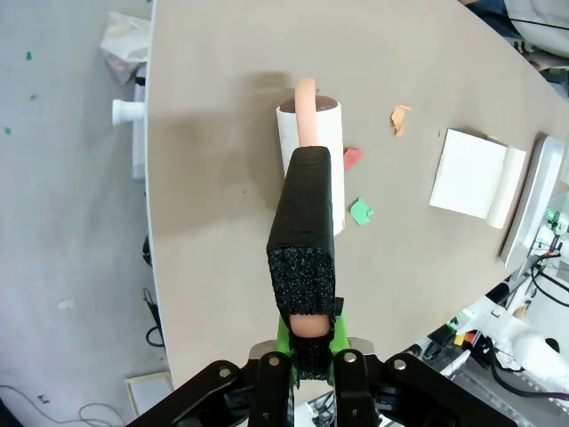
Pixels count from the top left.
Operator: Guess how far the point at (169, 53) is from the lens. I need it in cm. Tell me briefly.
Robot: Roughly 17.8 cm.
Operator: Please give distance of the point at (412, 44) from the point at (389, 154). I need it in cm. Tell me briefly.
Robot: It's about 11.9 cm.
Operator: Tell me the distance from the camera to the point at (165, 173). I need it in cm. Tell me briefly.
Robot: The depth is 21.3 cm.
Operator: Which one is closer to the lens, the point at (389, 154) or the point at (523, 342), in this image? Tell me briefly.
Robot: The point at (389, 154) is nearer.
Operator: i need the depth for the point at (160, 236)
I need it in cm. Tell me briefly.
Robot: I'd say 23.0 cm.
Operator: The point at (412, 44) closer than 50 cm to the lens?
Robot: yes
